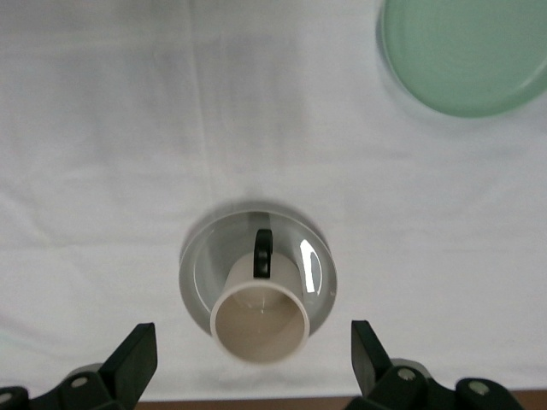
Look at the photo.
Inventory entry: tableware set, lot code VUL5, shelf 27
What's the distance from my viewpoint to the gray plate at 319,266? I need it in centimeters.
38.1
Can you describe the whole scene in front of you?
A pale mug with a black handle sits over a shiny gray dish on a wrinkled white cloth. Part of a green plate shows in the top right corner. The two black fingers of your gripper reach in from the bottom left and bottom right.
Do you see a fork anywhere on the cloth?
No, no fork.
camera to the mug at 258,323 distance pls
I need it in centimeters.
37.4
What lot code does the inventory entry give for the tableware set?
The lot code is VUL5.
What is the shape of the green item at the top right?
Round, partly cut off
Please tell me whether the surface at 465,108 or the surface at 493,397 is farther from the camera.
surface at 465,108
